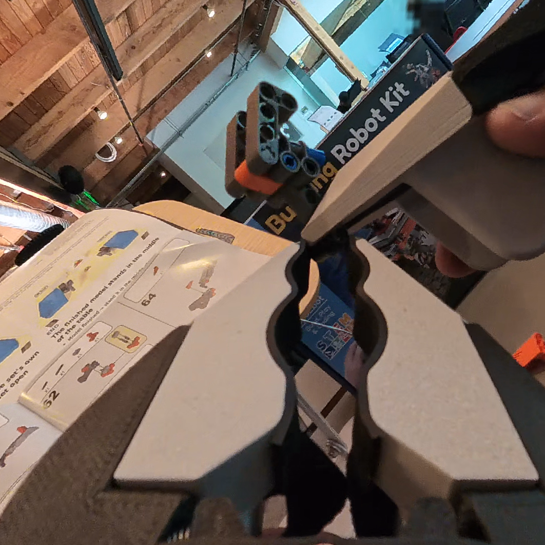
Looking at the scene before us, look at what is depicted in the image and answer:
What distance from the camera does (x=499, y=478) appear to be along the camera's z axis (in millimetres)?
58

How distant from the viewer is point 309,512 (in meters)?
0.109

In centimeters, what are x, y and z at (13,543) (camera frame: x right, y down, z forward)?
(-3.4, 3.7, 6.0)

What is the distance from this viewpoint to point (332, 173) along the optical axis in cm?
40.6

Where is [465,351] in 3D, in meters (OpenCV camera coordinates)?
(0.041, 0.017, 0.081)

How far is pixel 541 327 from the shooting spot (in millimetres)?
310

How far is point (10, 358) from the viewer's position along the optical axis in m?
0.350

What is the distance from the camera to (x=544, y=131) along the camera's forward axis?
0.339 ft

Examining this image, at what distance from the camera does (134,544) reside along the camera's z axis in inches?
2.26

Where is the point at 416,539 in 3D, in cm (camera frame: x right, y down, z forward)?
(2.0, 3.6, 5.2)

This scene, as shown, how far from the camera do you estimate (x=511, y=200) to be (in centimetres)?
11.7

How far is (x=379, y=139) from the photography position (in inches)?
5.02
